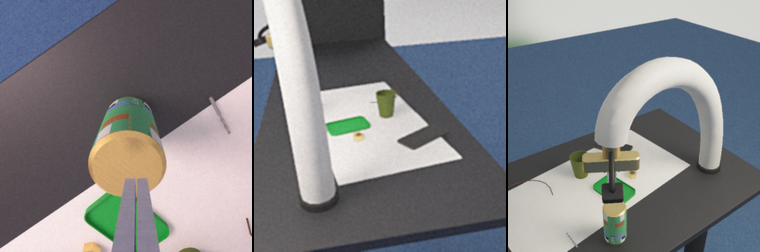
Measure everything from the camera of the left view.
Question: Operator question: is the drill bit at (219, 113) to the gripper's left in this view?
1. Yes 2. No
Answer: 2

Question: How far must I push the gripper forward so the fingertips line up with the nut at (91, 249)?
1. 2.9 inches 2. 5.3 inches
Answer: 2

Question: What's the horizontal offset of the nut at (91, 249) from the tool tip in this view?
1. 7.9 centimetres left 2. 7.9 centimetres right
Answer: 1

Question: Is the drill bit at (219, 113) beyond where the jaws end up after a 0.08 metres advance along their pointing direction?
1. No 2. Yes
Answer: 2

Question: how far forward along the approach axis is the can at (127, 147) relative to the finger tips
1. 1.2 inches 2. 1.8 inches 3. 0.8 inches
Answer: 1

